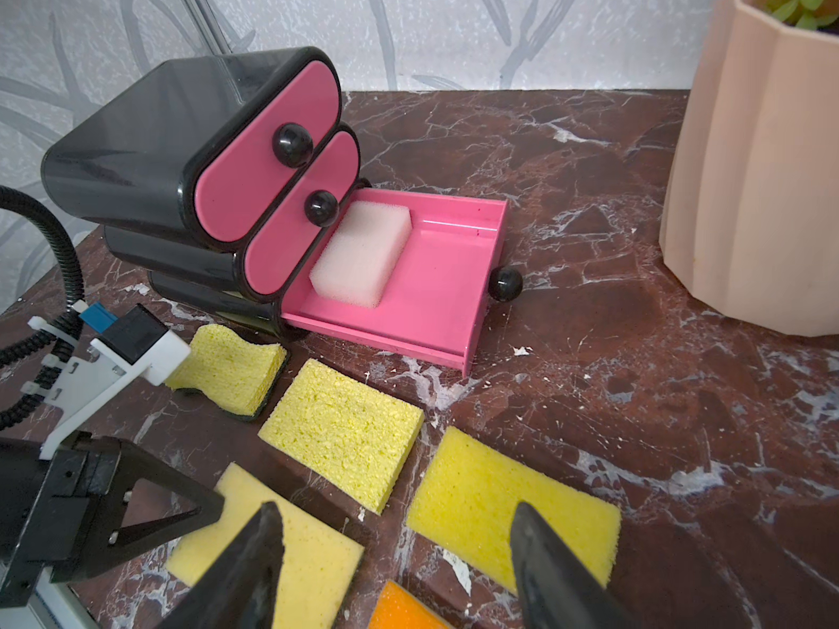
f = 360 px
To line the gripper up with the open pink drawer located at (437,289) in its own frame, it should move 42 millimetres to the right and 50 millimetres down.
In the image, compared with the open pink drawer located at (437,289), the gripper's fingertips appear lower.
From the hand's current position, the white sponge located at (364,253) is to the left.
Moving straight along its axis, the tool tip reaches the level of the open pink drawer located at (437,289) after 264 millimetres.
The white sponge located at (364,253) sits 362 millimetres from the camera.
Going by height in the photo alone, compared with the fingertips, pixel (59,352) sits higher.
